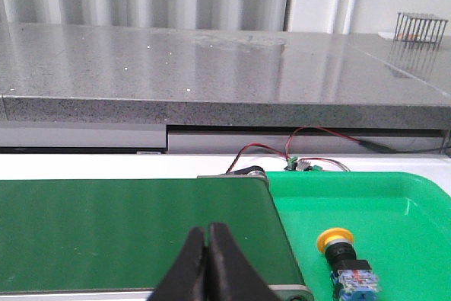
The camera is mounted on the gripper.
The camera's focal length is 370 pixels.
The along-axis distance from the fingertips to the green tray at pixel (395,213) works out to 279 mm.
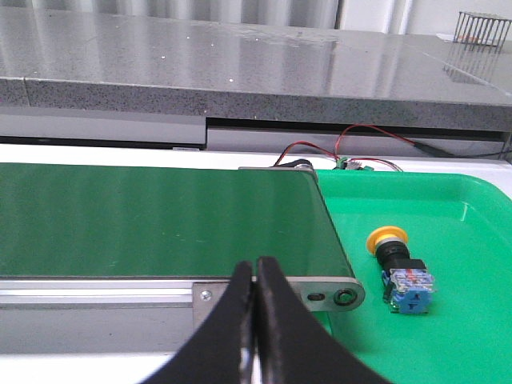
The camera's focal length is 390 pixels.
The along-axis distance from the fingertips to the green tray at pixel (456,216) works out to 283 mm.
